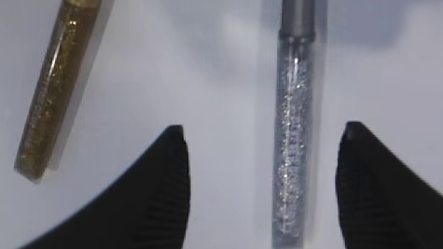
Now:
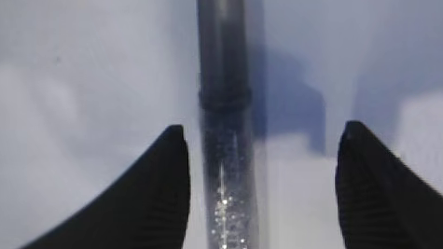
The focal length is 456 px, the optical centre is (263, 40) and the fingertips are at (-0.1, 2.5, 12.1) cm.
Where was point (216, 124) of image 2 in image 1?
[289, 53]
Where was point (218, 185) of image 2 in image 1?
[286, 94]
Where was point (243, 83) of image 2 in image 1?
[311, 25]
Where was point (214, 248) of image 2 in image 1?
[279, 145]
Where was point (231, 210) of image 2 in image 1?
[294, 116]
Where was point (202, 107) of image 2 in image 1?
[281, 39]
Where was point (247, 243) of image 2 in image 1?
[304, 143]
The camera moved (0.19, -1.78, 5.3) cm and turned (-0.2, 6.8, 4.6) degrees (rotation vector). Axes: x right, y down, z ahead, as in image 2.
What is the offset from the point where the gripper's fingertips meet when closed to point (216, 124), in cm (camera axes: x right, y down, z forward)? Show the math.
Match in image 1: (289, 53)
Lens distortion: small
Without the rotation = (289, 53) rotated by (0.2, -6.8, -4.6) degrees = (236, 51)
Parallax in y = 51 - 124 = -73 px
Pixels from centre = 51 - 40 = 11 px
Depth = (focal length * move down - pixels from centre * move ahead) / parallax = (456 * (-1.78) - 11 * 5.3) / (-73) = (-811.68 - 58.3) / (-73) = -869.98 / (-73) = 11.9 cm
Right of the camera = (x - centre x) * depth / focal length = (216 - 263) * 11.9 / 456 = -1.2 cm
Down from the camera = (y - centre y) * depth / focal length = (124 - 40) * 11.9 / 456 = 2.2 cm
Offset = (right, down, depth) - fingertips = (-1.2, 2.2, 11.9) - (-0.1, 2.5, 12.1) = (-1.1, -0.3, -0.2) cm
Between the fingers? yes
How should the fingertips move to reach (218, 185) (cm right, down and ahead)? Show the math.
Match in image 1: (286, 94)
Lens distortion: small
Without the rotation = (286, 94) rotated by (0.2, -6.8, -4.6) degrees = (236, 93)
Parallax in y = 93 - 185 = -92 px
Pixels from centre = 93 - 40 = 53 px
Depth = (focal length * move down - pixels from centre * move ahead) / parallax = (456 * (-1.78) - 53 * 5.3) / (-92) = (-811.68 - 280.9) / (-92) = -1092.58 / (-92) = 11.9 cm
Right of the camera = (x - centre x) * depth / focal length = (218 - 263) * 11.9 / 456 = -1.2 cm
Down from the camera = (y - centre y) * depth / focal length = (185 - 40) * 11.9 / 456 = 3.8 cm
Offset = (right, down, depth) - fingertips = (-1.2, 3.8, 11.9) - (-0.1, 2.5, 12.1) = (-1.1, 1.3, -0.2) cm
Between the fingers? yes
